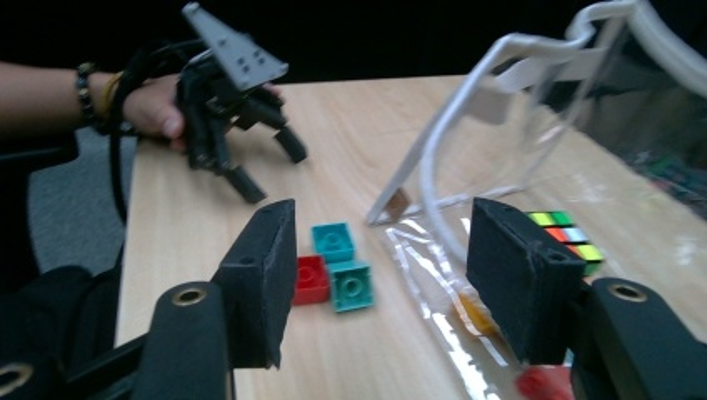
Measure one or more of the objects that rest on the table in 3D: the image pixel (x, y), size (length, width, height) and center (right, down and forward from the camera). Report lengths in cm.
1. teal toy block: [350, 287], [3.6, 3.1, 3.1], [-0.4, 6.6, 28.3] cm

